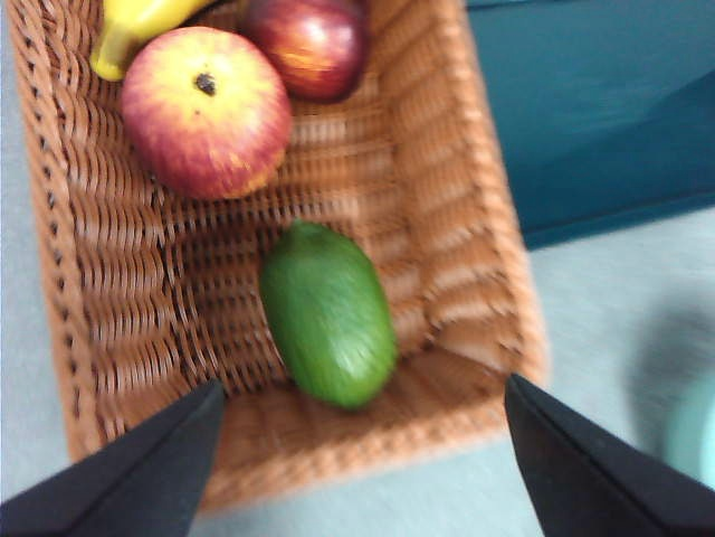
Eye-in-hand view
the on-screen vertical direction for getting the banana to the avocado is down
The sideways direction that takes the gripper toward the banana is left.
Of the wicker basket @ (150, 269) and the red-yellow apple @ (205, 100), the object with the smaller distance to the gripper's fingertips is the red-yellow apple.
As seen in the photo, from the gripper the avocado is off to the left.
